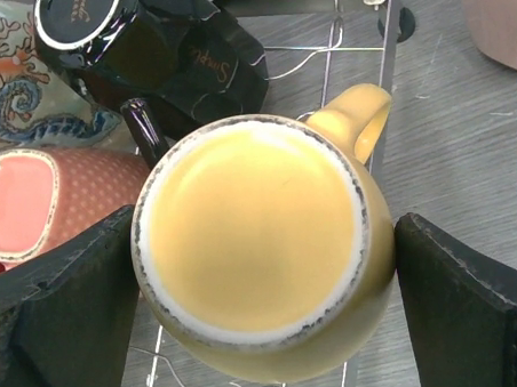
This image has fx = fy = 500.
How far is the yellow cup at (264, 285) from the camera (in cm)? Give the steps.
Real size ≈ 6.7 cm
Edges: (259, 114), (267, 382)
Apparent size = √((267 - 259)² + (382 - 114)²) = 268 px
Distance from the camera = focal length × real size / apparent size = 500 × 6.7 / 268 = 12.5 cm
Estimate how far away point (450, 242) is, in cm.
11.6
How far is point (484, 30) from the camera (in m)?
0.246
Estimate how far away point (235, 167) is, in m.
0.120
